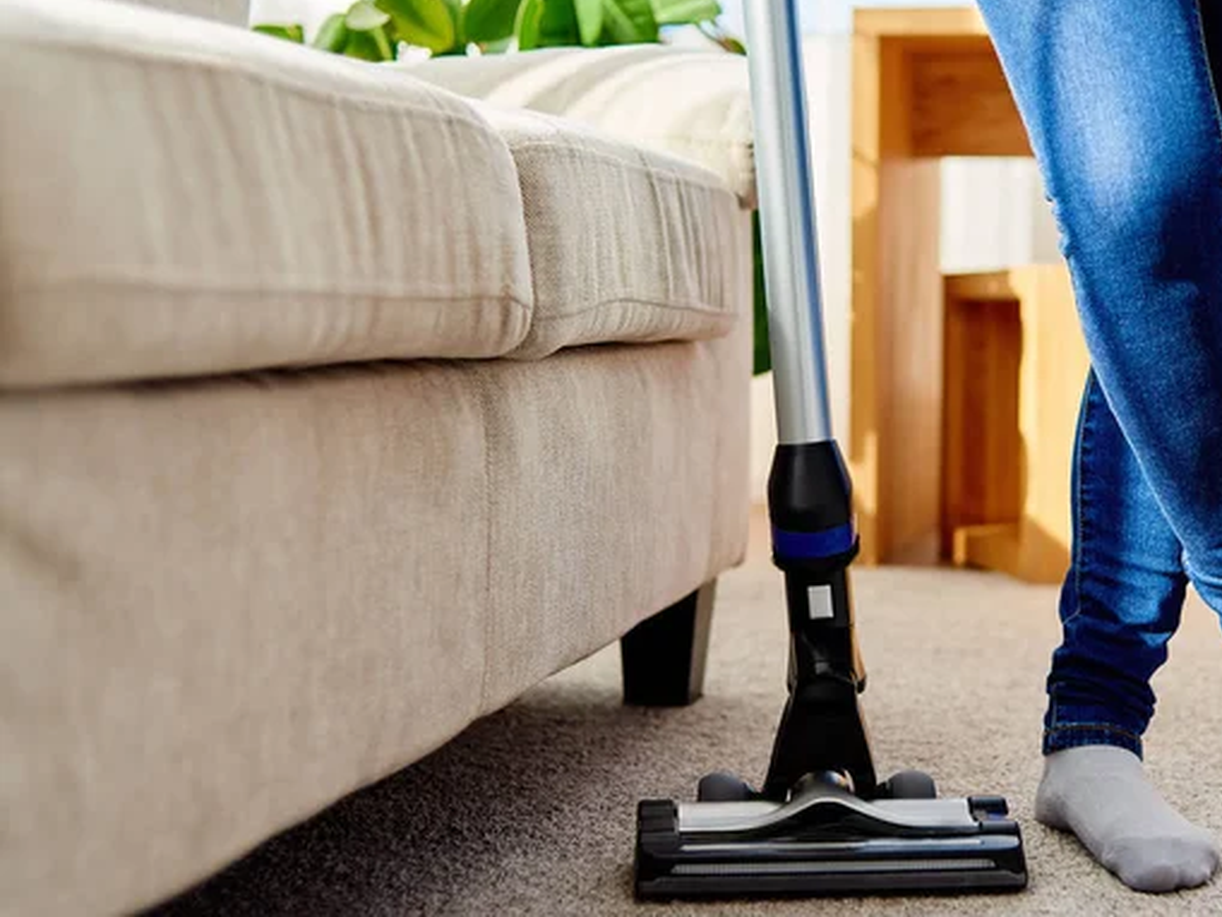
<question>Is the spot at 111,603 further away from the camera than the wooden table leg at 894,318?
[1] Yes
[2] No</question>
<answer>[2]</answer>
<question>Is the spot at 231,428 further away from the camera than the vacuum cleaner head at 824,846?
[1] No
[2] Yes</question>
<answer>[1]</answer>
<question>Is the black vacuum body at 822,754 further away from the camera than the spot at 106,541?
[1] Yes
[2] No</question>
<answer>[1]</answer>
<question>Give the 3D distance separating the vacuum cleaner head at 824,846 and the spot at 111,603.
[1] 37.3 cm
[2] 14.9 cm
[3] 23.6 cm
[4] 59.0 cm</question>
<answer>[4]</answer>
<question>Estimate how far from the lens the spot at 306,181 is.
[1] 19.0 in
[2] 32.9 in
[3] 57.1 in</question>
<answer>[3]</answer>
